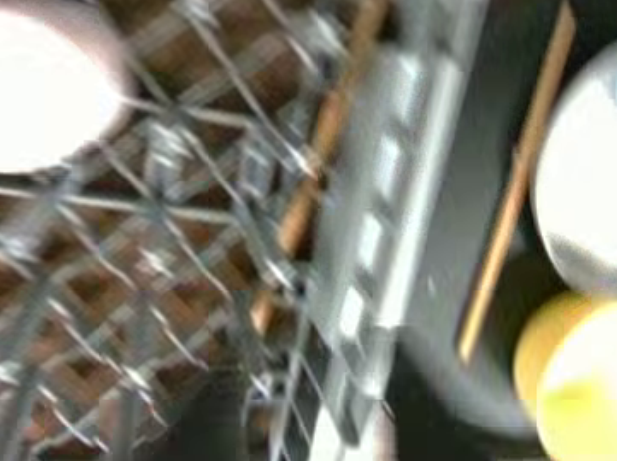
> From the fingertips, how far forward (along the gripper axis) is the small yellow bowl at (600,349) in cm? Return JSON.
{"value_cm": 23.8}
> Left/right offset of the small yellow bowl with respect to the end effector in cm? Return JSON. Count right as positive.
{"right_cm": 21.0}
